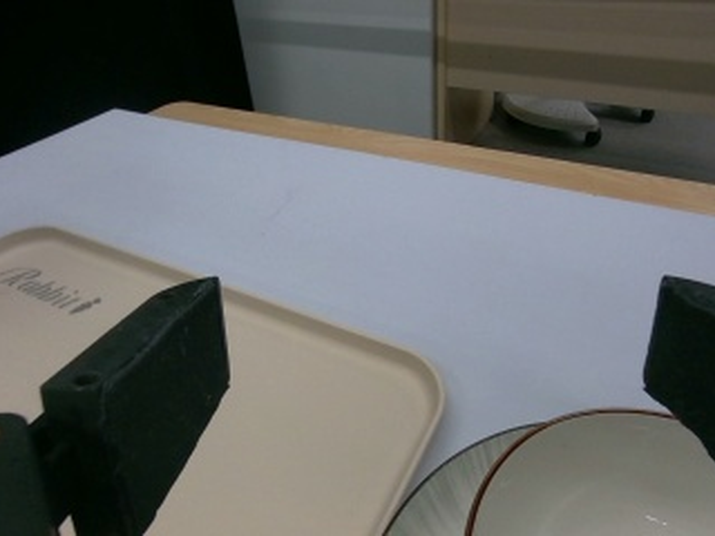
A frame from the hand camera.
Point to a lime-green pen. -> no lime-green pen visible
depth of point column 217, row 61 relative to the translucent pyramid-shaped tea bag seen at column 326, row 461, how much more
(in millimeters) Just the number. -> not in view
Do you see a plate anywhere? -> yes
